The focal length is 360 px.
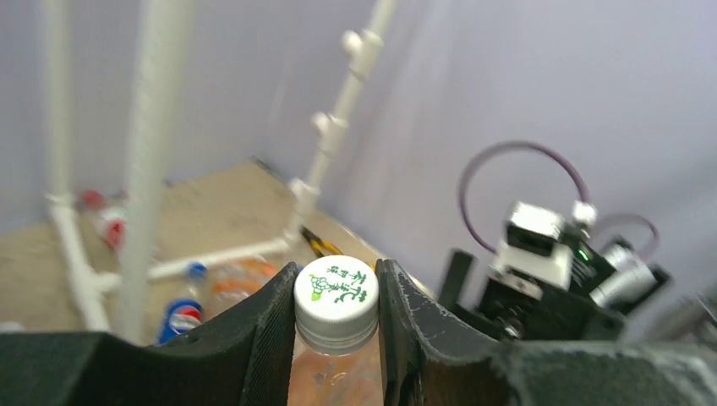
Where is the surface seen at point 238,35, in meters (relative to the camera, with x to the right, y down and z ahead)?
(-0.270, -0.366, 0.771)

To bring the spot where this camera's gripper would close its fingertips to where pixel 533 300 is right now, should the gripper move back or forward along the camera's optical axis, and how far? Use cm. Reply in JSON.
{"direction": "forward", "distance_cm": 14.9}

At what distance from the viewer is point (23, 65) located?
1.667 ft

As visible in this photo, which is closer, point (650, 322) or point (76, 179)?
point (76, 179)

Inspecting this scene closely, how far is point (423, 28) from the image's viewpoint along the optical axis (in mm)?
759

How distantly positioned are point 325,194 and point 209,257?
0.42 meters

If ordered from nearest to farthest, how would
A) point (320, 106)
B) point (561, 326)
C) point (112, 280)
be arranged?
point (561, 326) < point (112, 280) < point (320, 106)

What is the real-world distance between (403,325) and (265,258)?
72.4 centimetres

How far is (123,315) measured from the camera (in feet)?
1.17

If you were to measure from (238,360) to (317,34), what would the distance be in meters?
0.94

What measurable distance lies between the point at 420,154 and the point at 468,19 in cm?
29.5

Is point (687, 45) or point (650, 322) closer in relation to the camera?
point (687, 45)

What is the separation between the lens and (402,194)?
910mm

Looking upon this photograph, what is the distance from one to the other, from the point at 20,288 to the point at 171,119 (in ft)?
1.62

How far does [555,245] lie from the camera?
0.29m

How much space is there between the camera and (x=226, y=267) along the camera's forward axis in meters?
0.62

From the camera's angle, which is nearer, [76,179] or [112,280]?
[112,280]

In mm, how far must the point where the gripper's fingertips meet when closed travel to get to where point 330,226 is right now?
807

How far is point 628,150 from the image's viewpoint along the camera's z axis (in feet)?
2.13

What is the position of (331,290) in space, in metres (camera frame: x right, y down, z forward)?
(-0.011, 0.028, 0.121)

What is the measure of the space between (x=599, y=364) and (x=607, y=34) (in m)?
0.77

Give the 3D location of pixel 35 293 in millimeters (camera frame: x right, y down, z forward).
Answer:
(-485, 129, 530)

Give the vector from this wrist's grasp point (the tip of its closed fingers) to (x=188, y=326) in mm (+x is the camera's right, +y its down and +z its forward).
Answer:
(-247, 150, 374)

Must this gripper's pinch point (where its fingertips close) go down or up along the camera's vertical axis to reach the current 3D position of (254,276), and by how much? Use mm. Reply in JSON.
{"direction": "down", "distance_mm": 94}

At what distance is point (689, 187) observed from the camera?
24.55 inches

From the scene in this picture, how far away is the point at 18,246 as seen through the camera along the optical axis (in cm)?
57.7

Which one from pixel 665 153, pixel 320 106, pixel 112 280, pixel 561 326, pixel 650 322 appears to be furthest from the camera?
pixel 320 106
